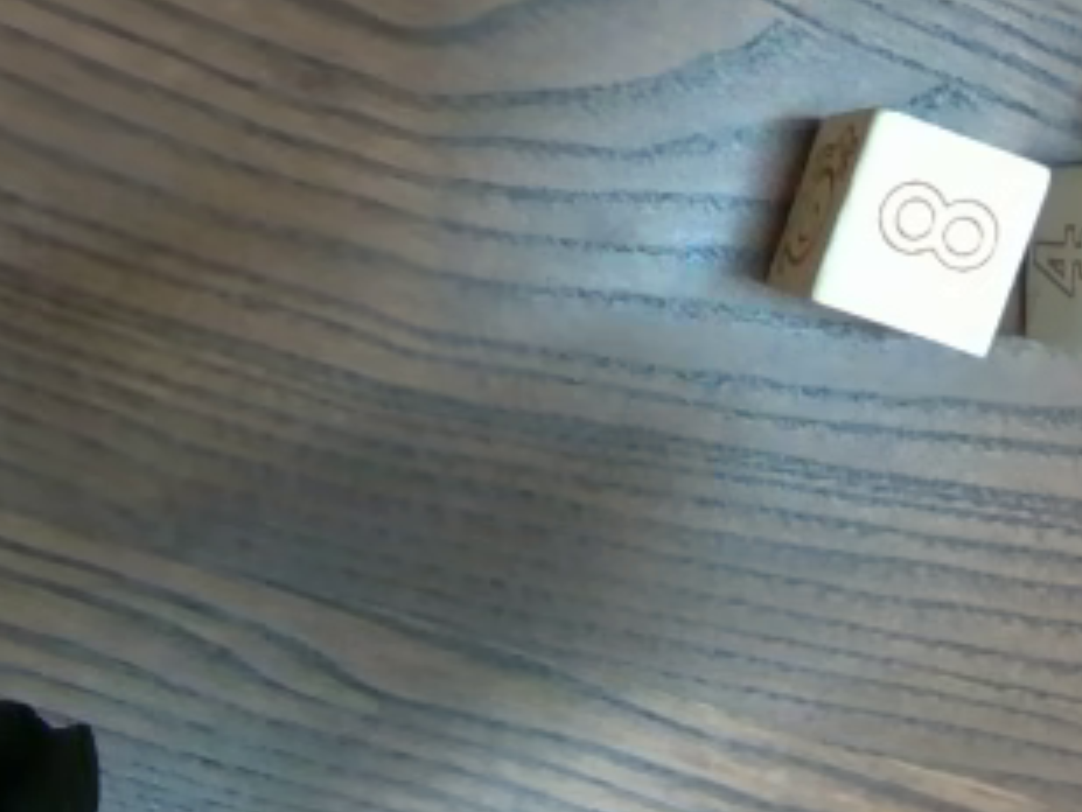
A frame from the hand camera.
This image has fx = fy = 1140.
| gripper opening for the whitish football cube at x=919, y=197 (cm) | 3.6 |
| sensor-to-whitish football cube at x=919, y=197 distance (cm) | 17.0 |
